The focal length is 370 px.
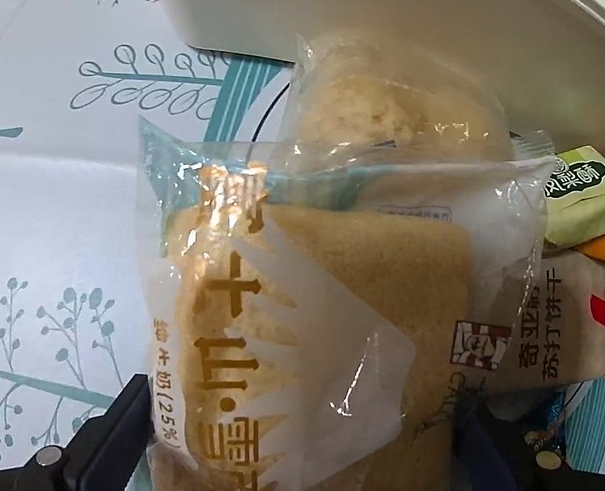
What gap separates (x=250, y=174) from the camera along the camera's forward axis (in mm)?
83

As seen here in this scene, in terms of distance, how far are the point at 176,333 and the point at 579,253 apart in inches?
5.55

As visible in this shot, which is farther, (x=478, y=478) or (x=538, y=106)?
(x=538, y=106)

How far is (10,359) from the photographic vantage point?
0.327 feet

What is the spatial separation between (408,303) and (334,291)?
18mm

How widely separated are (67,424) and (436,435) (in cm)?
11.8

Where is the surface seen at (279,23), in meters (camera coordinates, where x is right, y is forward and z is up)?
(-0.007, 0.107, 0.074)

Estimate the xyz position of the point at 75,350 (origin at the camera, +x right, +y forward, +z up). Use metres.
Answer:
(-0.076, 0.104, -0.034)

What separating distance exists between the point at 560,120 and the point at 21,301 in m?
0.213

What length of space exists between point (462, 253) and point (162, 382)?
0.078 m

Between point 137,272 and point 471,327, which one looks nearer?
point 471,327

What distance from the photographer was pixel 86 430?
7.1cm

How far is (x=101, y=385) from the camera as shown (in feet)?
0.338

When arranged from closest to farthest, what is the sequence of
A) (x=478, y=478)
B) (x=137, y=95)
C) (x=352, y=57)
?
1. (x=478, y=478)
2. (x=352, y=57)
3. (x=137, y=95)

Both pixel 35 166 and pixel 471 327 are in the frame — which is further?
pixel 35 166

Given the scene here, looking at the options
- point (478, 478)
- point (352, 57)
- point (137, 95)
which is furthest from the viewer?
point (137, 95)

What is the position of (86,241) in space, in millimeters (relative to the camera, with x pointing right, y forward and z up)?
(-74, 112, 3)

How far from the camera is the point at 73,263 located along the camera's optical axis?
4.34 inches

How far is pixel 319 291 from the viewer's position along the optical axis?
0.257ft

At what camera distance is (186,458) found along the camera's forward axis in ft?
0.248

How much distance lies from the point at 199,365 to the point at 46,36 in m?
0.175

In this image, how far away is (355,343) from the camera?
80mm

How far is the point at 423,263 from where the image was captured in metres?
0.083
